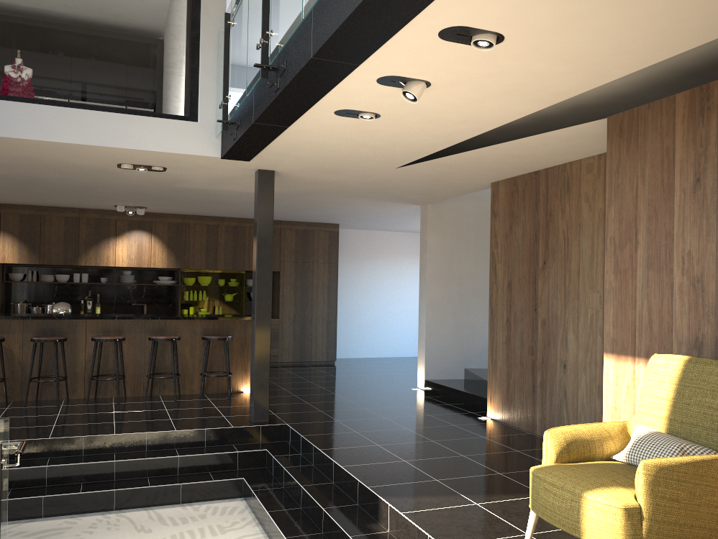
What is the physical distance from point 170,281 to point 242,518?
6826 mm

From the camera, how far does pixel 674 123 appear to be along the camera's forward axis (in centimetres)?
398

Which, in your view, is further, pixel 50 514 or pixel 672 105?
pixel 50 514

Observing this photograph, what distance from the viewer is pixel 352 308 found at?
13326mm

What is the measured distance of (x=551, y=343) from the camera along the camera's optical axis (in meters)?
6.26

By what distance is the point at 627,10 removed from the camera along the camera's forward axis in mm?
2837

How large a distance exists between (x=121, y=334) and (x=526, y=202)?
522 centimetres

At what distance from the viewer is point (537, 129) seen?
615 cm

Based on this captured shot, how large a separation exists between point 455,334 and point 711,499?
6294mm

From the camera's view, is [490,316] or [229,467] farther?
[490,316]

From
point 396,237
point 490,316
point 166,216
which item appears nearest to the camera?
point 490,316

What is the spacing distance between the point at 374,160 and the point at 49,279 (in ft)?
23.9

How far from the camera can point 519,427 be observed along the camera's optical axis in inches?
263

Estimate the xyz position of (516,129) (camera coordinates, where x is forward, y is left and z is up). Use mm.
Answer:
(6195, -1530, 1351)

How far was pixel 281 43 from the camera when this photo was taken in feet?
12.6

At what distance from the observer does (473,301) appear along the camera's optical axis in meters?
9.35

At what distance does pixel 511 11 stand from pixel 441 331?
22.0ft

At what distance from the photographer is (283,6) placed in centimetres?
382

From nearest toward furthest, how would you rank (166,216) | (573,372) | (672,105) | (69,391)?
(672,105) < (573,372) < (69,391) < (166,216)

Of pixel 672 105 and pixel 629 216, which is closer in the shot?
pixel 672 105

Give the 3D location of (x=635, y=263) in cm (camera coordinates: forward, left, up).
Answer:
(423, -184, 4)

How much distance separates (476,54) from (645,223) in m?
1.69

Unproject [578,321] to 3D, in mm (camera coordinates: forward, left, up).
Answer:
(5914, -2036, -482)
